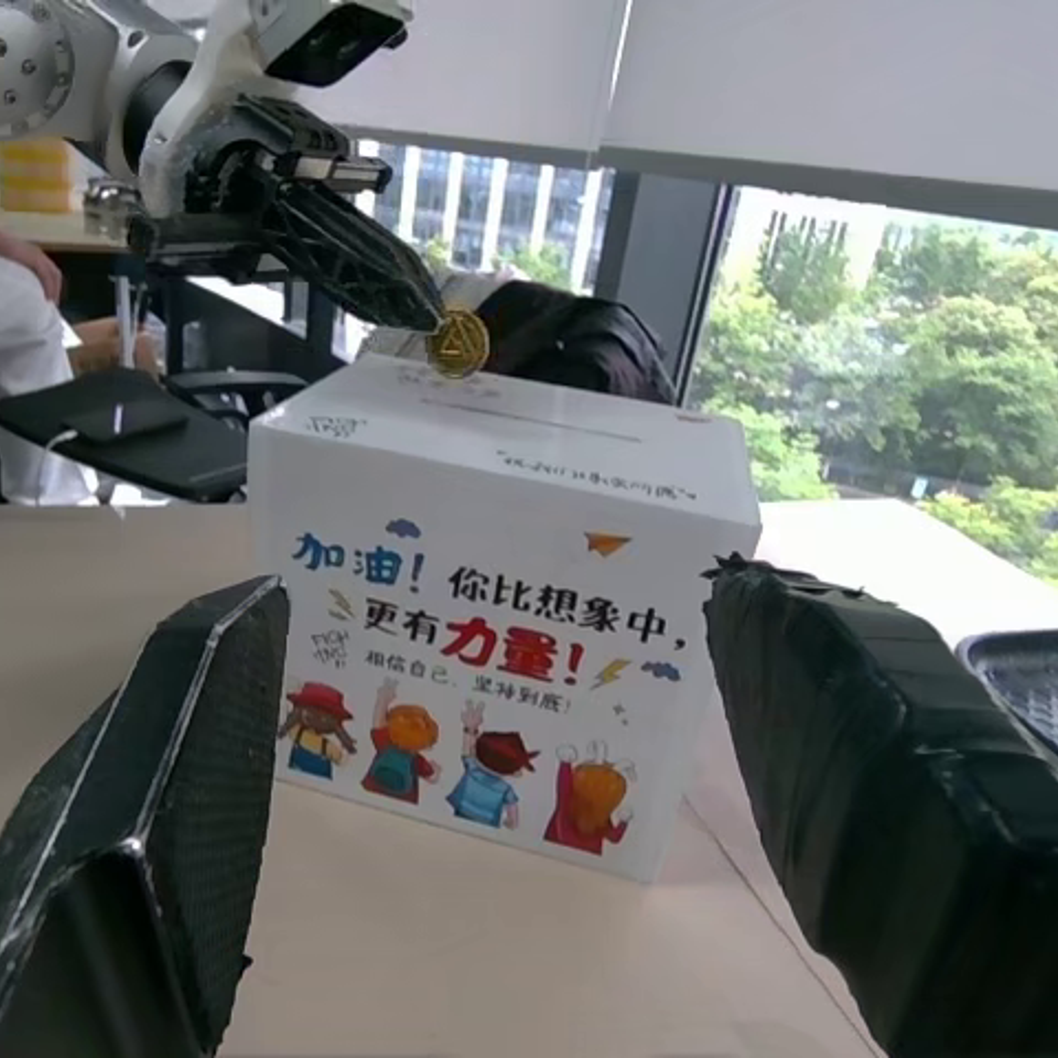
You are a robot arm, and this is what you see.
The estimated width of the gold coin is 0.9 inches.
